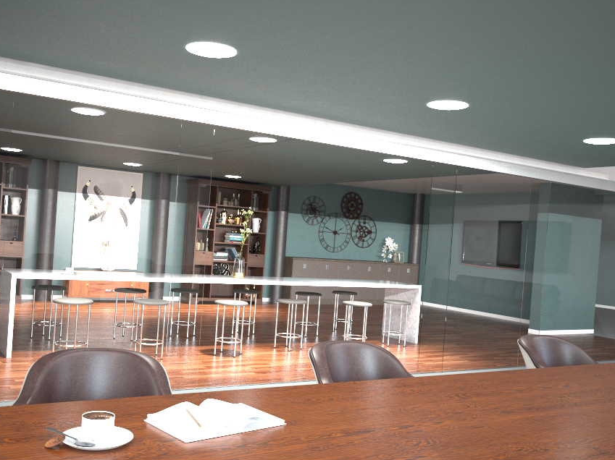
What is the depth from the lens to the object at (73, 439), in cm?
130.2
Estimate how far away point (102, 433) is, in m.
1.295
